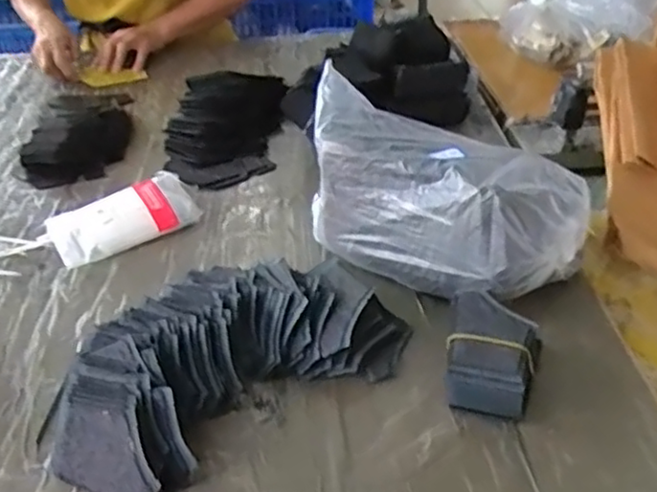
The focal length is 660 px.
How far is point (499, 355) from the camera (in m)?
0.578
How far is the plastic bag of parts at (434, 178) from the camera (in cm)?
71.1
